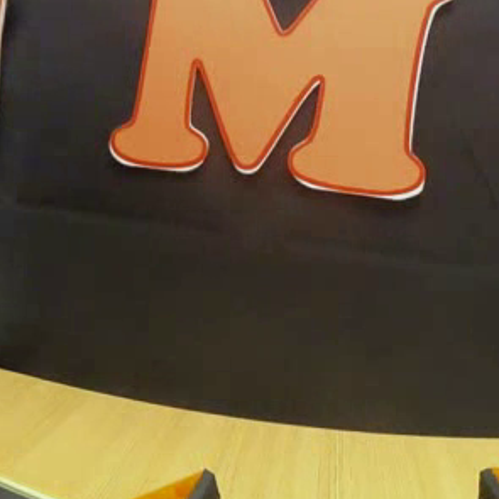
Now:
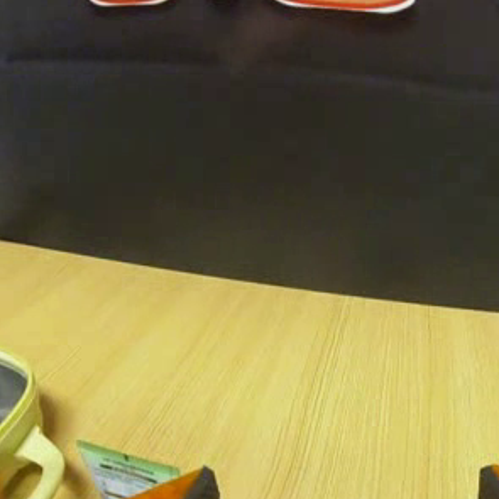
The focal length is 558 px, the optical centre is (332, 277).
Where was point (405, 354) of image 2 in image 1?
[399, 487]
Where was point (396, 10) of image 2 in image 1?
[405, 198]
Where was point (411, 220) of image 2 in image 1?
[399, 370]
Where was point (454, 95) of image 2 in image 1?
[444, 265]
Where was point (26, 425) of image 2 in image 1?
out of view
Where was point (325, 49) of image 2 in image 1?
[335, 222]
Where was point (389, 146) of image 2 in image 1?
[385, 308]
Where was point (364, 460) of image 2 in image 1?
out of view
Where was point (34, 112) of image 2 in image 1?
[40, 251]
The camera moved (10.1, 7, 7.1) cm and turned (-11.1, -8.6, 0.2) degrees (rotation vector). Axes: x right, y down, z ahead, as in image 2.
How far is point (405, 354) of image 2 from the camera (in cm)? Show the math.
In image 1: (399, 487)
Lens distortion: too large to triangulate
Depth by eye ≈ 57.2 cm
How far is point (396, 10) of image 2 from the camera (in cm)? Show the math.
In image 1: (405, 198)
Lens distortion: too large to triangulate
Depth by eye ≈ 47.9 cm
